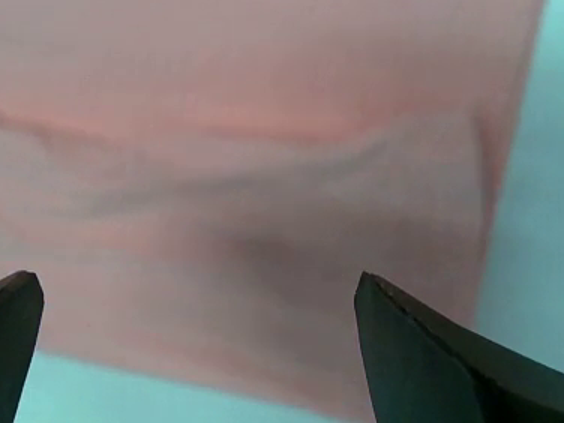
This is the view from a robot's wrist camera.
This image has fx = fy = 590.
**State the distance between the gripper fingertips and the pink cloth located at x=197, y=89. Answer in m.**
Distance from the claw tips to the pink cloth located at x=197, y=89 is estimated at 0.105 m.

